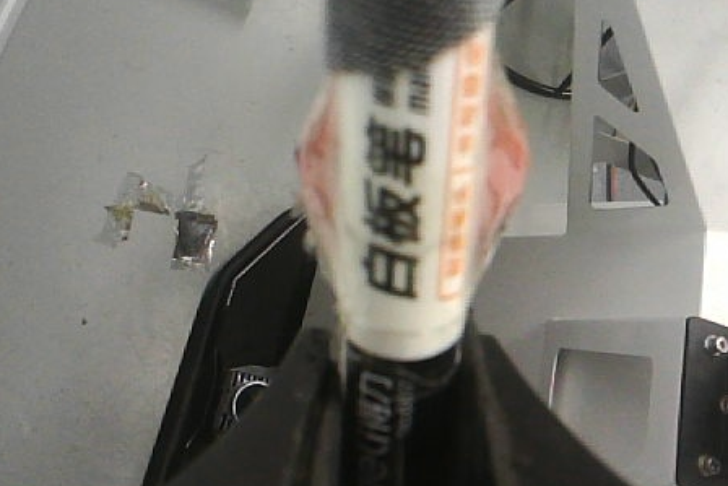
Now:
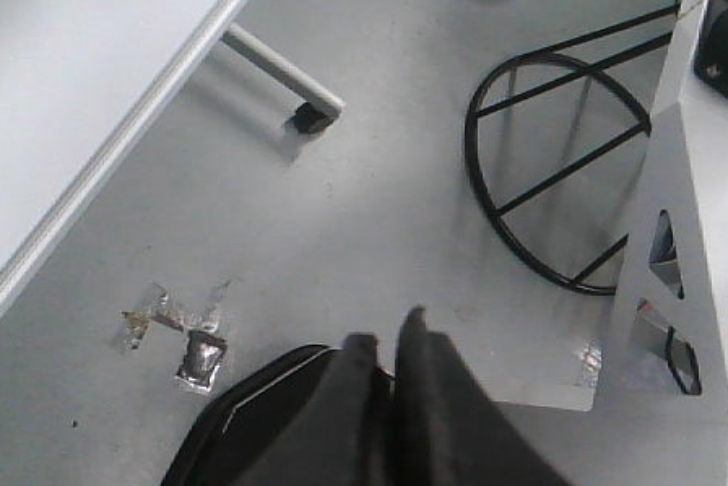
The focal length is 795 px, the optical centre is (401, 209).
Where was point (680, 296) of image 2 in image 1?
[634, 109]
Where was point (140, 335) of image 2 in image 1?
[127, 226]
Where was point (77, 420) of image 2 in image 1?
[85, 317]
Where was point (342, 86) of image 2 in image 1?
out of view
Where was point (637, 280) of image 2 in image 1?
[588, 98]
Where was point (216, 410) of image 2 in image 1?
[219, 284]
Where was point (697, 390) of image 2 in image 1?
[665, 200]
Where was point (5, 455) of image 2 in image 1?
[24, 362]
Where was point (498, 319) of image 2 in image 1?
hidden
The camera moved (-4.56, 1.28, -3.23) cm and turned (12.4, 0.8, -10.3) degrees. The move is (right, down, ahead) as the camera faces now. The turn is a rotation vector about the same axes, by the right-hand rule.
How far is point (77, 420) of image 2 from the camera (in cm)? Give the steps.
In image 1: (85, 317)
Lens distortion: small
Without the rotation = (85, 317) rotated by (-12.4, -0.8, 10.3) degrees = (26, 436)
Disparity in x = 26 − 77 = -51 px
Pixels from centre = 26 − 401 = -375 px
Depth = (focal length × move right − pixels from centre × move ahead) / disparity = (795 × (-4.56) − (-375) × (-3.23)) / (-51) = (-3625.2 − 1211.25) / (-51) = -4836.45 / (-51) = 94.8 cm
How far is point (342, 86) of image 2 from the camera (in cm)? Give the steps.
In image 1: out of view, so can't triangulate
Estimated depth ≈ 131.4 cm
